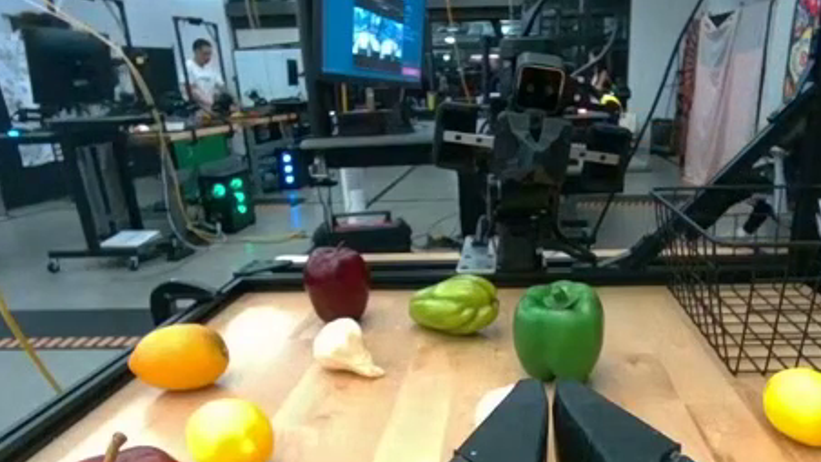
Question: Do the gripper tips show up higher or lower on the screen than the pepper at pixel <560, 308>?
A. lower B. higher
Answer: A.

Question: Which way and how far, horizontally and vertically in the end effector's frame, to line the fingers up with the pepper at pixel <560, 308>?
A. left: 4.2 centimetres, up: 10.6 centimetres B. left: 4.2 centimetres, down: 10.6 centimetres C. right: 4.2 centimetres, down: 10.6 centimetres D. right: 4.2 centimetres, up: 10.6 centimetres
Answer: C.

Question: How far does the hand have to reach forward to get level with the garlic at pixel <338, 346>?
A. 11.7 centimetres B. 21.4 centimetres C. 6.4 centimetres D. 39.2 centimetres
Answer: D.

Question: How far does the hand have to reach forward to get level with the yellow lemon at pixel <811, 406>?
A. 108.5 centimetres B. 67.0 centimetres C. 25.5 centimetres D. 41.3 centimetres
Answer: C.

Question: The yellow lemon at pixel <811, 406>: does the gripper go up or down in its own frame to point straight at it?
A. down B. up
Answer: A.

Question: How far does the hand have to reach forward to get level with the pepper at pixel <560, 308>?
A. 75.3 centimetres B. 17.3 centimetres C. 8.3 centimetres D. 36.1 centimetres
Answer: D.

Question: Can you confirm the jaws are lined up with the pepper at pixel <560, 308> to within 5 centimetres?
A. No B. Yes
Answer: A.

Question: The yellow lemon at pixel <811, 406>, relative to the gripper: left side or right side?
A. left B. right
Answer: B.

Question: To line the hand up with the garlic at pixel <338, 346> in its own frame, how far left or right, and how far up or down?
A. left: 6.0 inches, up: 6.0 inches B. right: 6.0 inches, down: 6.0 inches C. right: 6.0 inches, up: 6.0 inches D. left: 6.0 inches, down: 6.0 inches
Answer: D.

